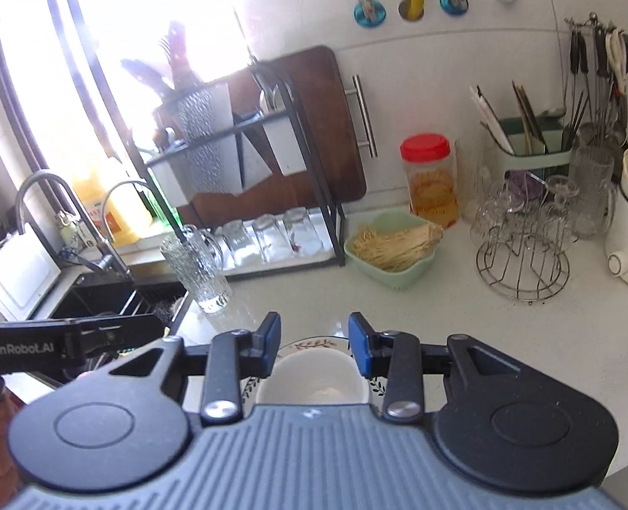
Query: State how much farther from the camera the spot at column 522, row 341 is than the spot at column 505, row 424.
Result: 0.290 m.
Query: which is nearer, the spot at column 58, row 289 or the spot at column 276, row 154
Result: The spot at column 276, row 154.
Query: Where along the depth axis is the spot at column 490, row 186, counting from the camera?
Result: 0.440 m.
